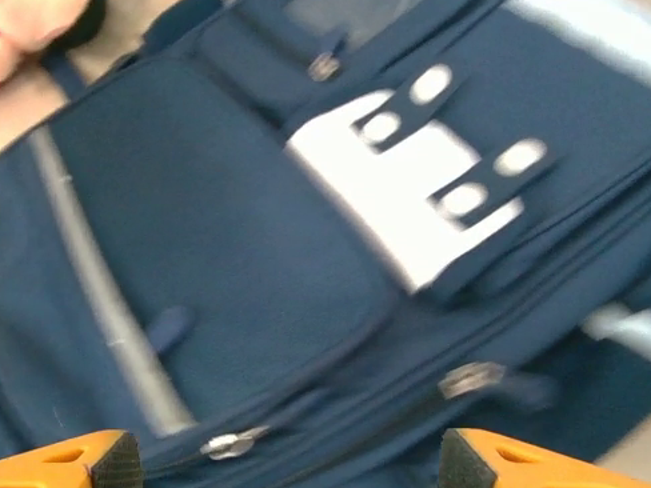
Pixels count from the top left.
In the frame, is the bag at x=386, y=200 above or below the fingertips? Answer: above
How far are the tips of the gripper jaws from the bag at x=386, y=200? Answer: about 7 inches
